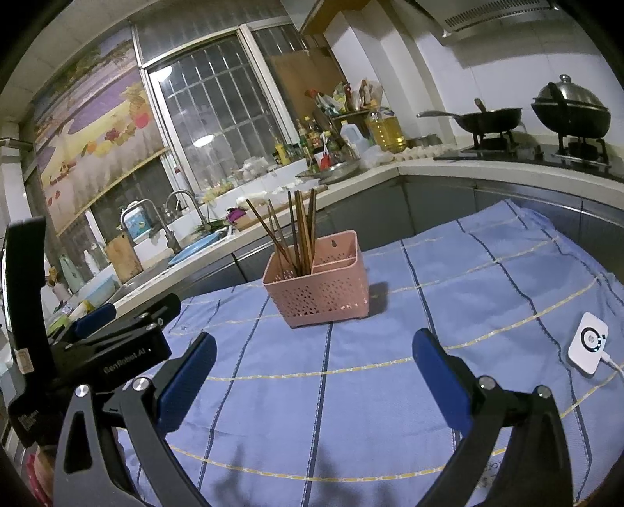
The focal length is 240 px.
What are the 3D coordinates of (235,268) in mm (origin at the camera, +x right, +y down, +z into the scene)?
(-281, 5, 832)

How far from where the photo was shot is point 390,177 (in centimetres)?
91.1

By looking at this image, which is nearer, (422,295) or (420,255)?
(422,295)

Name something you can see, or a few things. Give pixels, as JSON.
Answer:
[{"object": "white controller", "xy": [589, 343]}]

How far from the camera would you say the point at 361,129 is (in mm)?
1138

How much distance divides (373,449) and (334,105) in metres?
1.401

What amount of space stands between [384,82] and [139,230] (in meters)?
1.613

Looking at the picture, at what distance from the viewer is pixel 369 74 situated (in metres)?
1.009

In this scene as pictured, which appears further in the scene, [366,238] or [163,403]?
[366,238]

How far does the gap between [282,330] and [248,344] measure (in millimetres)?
72

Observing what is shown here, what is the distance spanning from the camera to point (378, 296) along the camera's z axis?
421 millimetres

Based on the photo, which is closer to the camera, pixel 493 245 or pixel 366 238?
pixel 493 245

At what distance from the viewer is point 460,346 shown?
26.3cm

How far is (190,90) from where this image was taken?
3.689 feet

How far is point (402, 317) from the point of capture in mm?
354

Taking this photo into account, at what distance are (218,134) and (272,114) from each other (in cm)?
37.3

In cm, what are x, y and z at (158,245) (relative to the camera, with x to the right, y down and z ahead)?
(-88.9, -12.6, 116.8)

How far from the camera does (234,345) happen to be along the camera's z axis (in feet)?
1.443
